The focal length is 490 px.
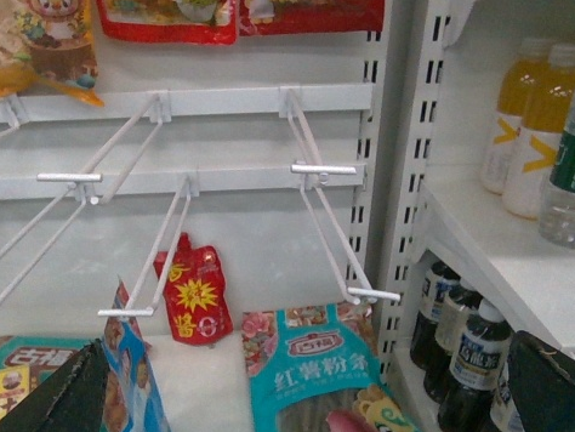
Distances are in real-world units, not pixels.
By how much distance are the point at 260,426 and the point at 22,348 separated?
32.9 cm

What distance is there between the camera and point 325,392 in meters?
0.573

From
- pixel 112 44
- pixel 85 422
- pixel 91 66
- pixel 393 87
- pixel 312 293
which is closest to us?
pixel 85 422

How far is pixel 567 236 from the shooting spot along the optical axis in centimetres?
50.1

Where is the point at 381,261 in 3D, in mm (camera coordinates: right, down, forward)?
(145, 72, 761)

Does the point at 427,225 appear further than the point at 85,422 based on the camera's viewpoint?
Yes

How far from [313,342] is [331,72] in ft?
1.158

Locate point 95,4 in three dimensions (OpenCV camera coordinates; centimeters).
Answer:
(-20.6, -22.7, 52.7)

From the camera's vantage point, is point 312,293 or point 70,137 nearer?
point 70,137

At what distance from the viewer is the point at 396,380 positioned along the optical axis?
0.766 m

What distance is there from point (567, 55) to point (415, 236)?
28.6cm

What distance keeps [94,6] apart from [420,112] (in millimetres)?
402

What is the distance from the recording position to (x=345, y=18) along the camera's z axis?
520mm

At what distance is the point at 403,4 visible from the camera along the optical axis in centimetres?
60.3

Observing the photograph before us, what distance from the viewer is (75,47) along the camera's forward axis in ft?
1.597

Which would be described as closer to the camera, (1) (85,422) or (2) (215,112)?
(1) (85,422)

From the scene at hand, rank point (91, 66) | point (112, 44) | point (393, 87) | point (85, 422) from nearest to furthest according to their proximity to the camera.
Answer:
point (85, 422), point (91, 66), point (112, 44), point (393, 87)

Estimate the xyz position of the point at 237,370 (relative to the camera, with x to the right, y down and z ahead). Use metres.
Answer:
(-0.071, 0.217, 0.664)

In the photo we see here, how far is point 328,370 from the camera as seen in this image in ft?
1.982

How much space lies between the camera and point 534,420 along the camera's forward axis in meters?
0.093

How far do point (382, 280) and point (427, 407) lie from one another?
0.645ft

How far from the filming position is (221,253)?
0.687m

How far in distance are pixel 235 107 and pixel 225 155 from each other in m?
0.069
